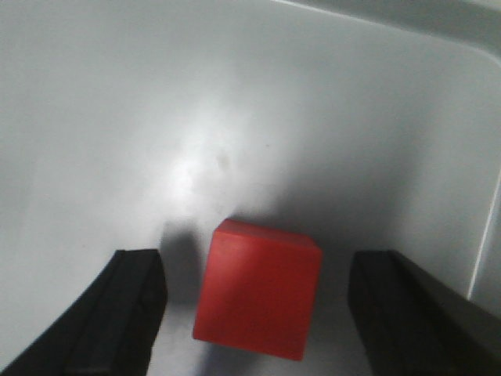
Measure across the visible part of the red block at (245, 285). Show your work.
Real size ≈ 3.4 cm
Endpoints: (204, 277), (313, 300)
Size in pixels = √((313 - 204)² + (300 - 277)²) = 111 px
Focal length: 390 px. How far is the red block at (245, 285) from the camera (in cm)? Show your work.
Distance = focal length × real size / size in pixels = 390 × 3.4 / 111 = 11.9 cm
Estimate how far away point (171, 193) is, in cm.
16.1
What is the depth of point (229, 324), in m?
0.120
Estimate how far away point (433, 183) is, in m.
0.157
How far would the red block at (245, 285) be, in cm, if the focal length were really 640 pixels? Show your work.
Distance = focal length × real size / size in pixels = 640 × 3.4 / 111 = 19.6 cm
